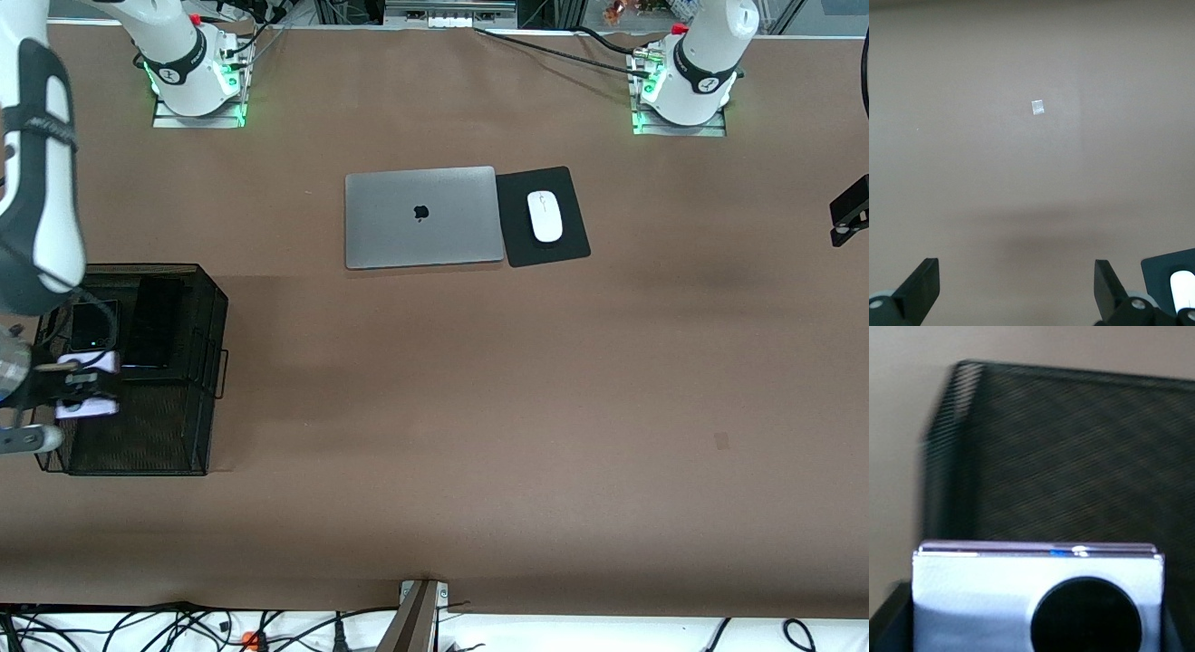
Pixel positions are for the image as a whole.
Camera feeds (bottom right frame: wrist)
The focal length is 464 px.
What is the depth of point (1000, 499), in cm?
40.0
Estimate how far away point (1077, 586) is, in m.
0.132
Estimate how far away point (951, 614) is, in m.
0.134
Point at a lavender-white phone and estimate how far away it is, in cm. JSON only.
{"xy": [1037, 628], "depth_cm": 13.3}
